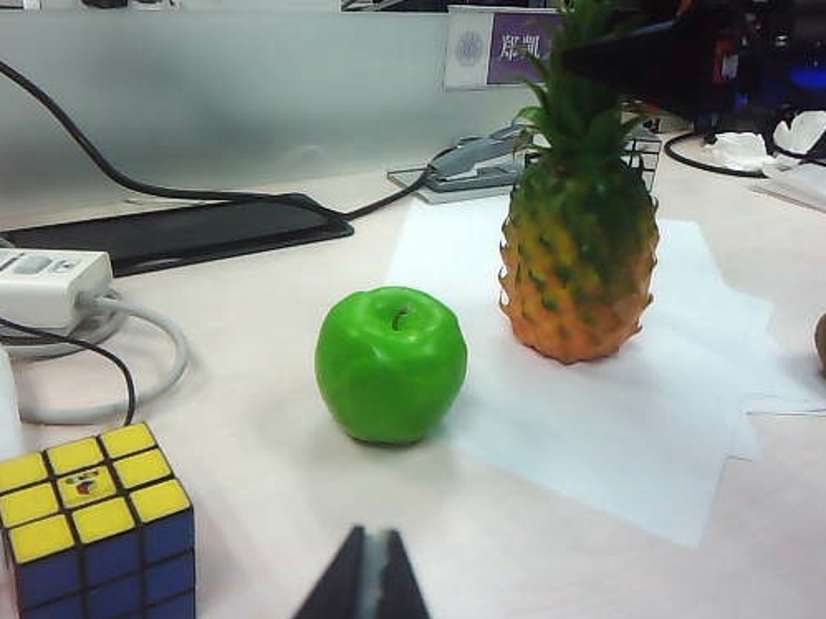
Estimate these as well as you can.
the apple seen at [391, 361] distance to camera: 36 cm
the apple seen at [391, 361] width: 8 cm
